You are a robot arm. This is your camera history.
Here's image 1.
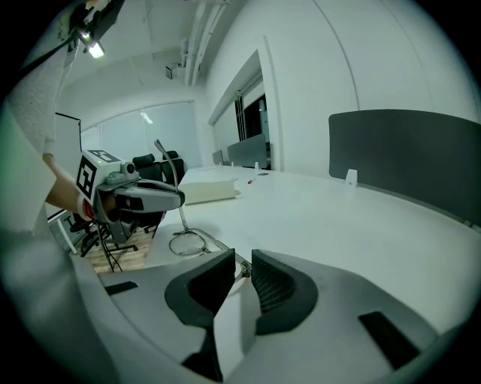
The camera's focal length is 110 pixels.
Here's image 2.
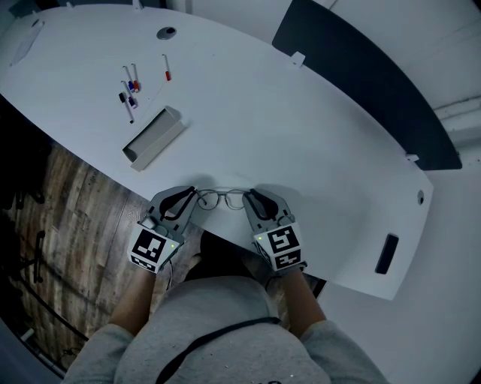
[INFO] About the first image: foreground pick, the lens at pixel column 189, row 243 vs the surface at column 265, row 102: the lens at pixel column 189, row 243
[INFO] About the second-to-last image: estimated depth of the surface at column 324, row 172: 51.3 cm
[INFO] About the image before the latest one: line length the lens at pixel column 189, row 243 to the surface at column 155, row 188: 11.8 cm
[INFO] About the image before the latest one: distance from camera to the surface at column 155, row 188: 18.3 cm
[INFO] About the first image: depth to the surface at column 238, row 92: 123.8 cm
